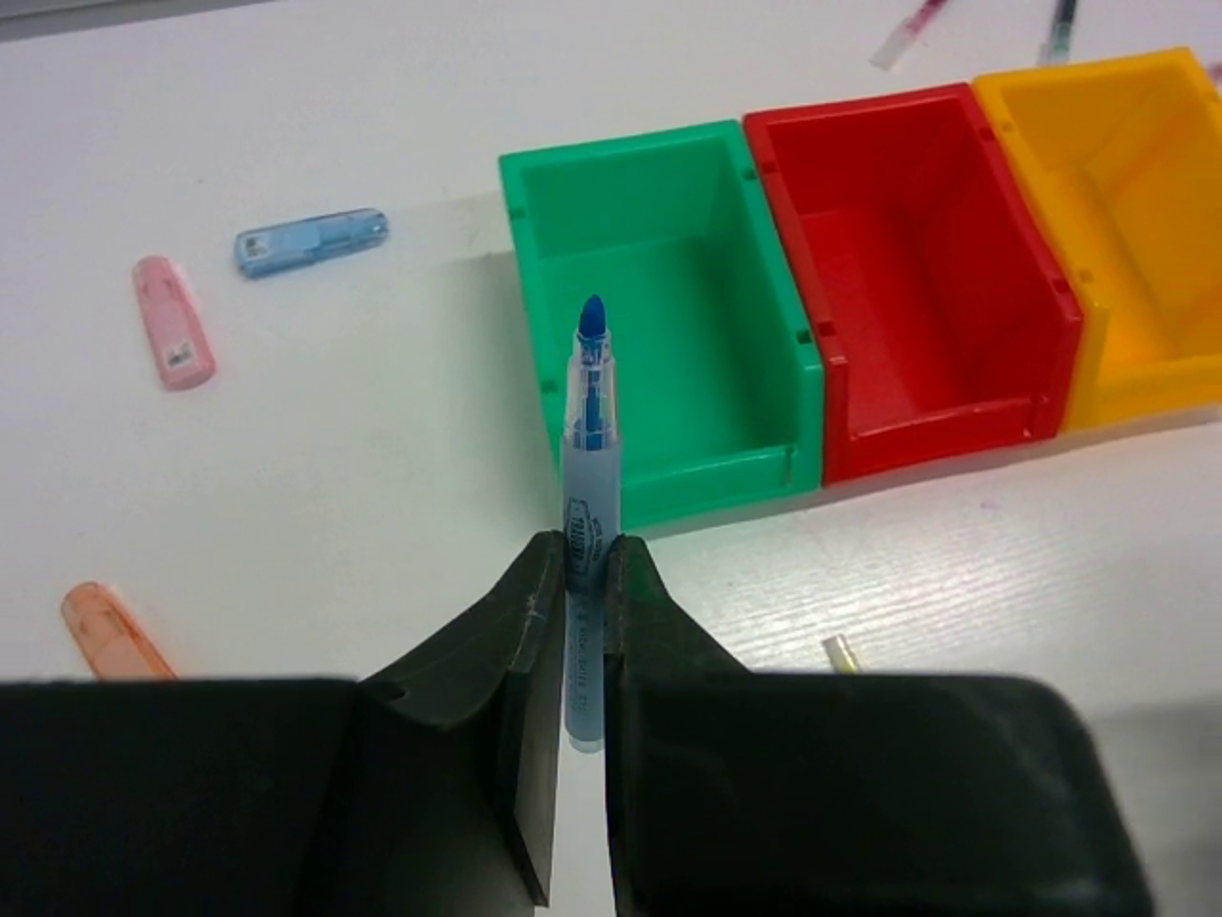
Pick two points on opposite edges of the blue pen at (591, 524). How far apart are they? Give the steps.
Real size ≈ 1.0 cm
Edge pixels: (564, 524), (619, 524)
Size in the image = 619 − 564 = 55 px
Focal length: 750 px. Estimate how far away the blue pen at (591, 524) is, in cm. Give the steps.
Distance from the camera = focal length × real size ÷ size in the image = 750 × 1.0 ÷ 55 = 13.6 cm
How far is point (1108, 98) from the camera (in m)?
0.389
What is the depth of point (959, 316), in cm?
39.7
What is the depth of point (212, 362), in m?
0.400
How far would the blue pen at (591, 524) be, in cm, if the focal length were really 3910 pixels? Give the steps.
Distance from the camera = focal length × real size ÷ size in the image = 3910 × 1.0 ÷ 55 = 71.1 cm
